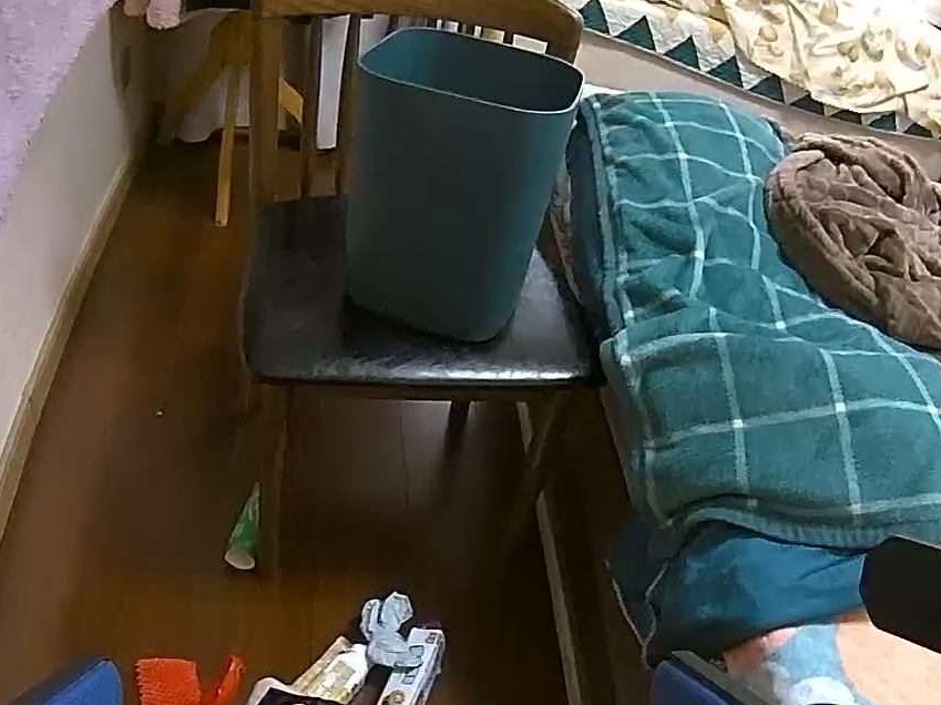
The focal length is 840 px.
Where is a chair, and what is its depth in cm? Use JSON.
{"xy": [397, 346], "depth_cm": 92.7}
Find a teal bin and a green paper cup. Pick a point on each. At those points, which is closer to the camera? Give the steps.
Teal bin: pixel (452, 191), depth: about 78.8 cm
Green paper cup: pixel (244, 529), depth: about 123.0 cm
Compare the depths: 78.8 < 123.0
Answer: teal bin
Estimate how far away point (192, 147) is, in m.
2.030
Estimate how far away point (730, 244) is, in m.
0.948
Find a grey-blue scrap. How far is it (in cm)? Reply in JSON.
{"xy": [390, 623], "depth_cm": 114.8}
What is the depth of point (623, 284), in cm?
93.5
